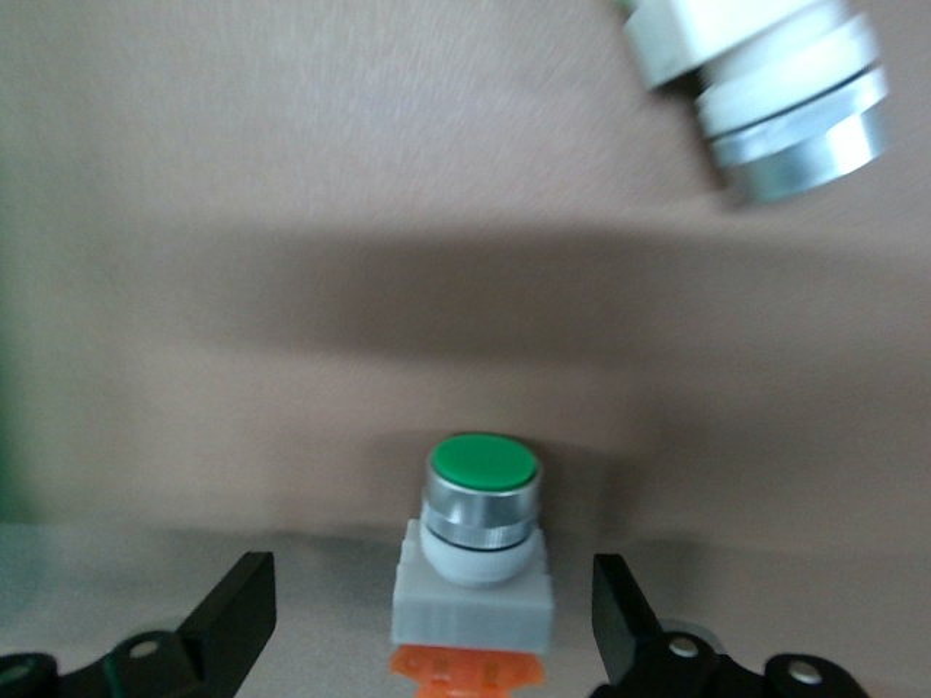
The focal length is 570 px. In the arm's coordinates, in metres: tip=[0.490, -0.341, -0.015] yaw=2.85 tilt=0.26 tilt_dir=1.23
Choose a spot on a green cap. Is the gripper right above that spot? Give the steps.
Green cap: at (476, 461)
Spot straight below the gripper: (434, 568)
Offset right in the image ≈ 0.012 m
Offset up in the image ≈ 0.046 m
Image right, in the arm's axes = (cos(yaw), sin(yaw)) = (cos(2.85), sin(2.85)) = (-0.958, 0.287)
Image up, in the arm's axes = (-sin(yaw), cos(yaw)) = (-0.287, -0.958)
Move = offset right × image right + offset up × image up = 0.012 × (-0.958, 0.287) + 0.046 × (-0.287, -0.958) = (-0.025, -0.041) m
Target = tip + move = (0.490, -0.341) + (-0.025, -0.041) = (0.465, -0.382) m
Distance to move = √((-0.025)² + (-0.041)²) = 0.048 m
Lined up (within 0.02 m)? 0.048 ≥ 0.02, so no
